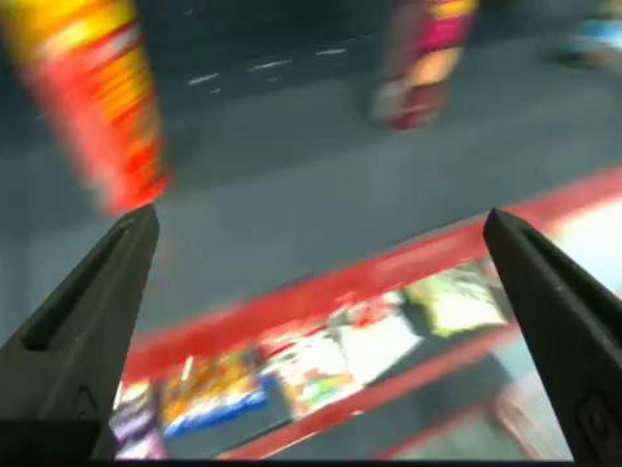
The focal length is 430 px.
- I'd like the distance from the camera to the spot at [301, 74].
A: 46 in B: 22 in C: 16 in D: 32 in
- B
- Tell me the distance from the viewpoint to the spot at [292, 34].
A: 64 in B: 37 in C: 21 in D: 113 in
- C
- Between the spot at [340, 413] and the spot at [233, 74], what's closest to the camera?
A: the spot at [340, 413] B: the spot at [233, 74]
- B
- If I'm looking through this camera, how far away is the spot at [357, 200]?
A: 11 in B: 17 in
- B
- Judging from the image, how far is the spot at [301, 74] from the spot at [357, 200]?
A: 3 in B: 9 in C: 5 in D: 16 in
- B
